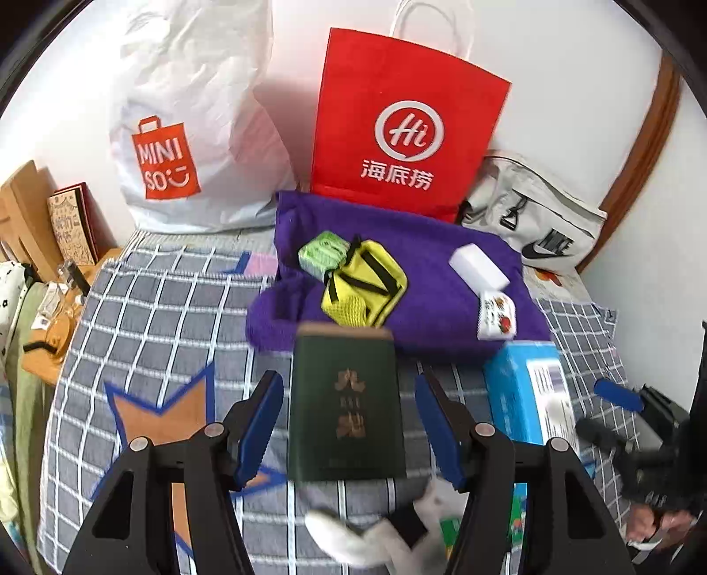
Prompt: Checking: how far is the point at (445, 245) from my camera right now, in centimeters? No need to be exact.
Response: 38 cm

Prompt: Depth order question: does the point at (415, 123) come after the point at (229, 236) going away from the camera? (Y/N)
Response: N

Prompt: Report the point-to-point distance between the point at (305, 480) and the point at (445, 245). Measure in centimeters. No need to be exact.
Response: 36 cm

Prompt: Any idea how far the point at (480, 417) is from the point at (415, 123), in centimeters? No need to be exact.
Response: 34 cm

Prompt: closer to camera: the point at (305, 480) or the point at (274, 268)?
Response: the point at (305, 480)

